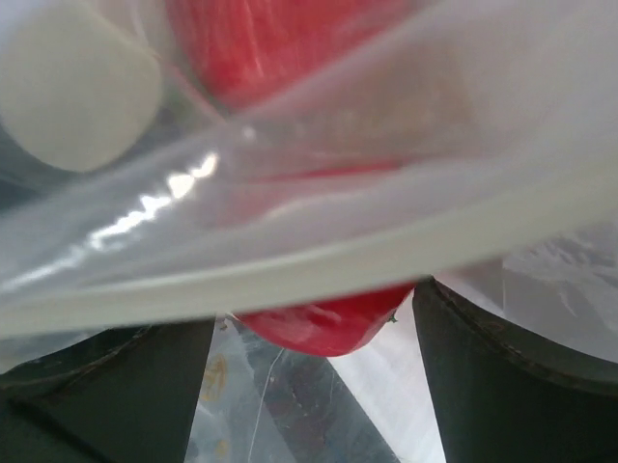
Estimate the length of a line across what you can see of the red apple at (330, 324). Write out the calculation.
Actual size ≈ 1.8 cm
Edge pixels: (326, 301), (336, 356)
Size in the image = √((336 − 326)² + (356 − 301)²) = 56 px
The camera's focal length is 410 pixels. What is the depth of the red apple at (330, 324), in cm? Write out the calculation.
Depth = focal length × actual size / size in the image = 410 × 1.8 / 56 = 13.2 cm
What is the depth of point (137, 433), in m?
0.084
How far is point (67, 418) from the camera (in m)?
0.060
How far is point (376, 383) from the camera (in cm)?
20.0
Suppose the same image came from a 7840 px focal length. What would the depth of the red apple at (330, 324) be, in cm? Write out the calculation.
Depth = focal length × actual size / size in the image = 7840 × 1.8 / 56 = 252.0 cm
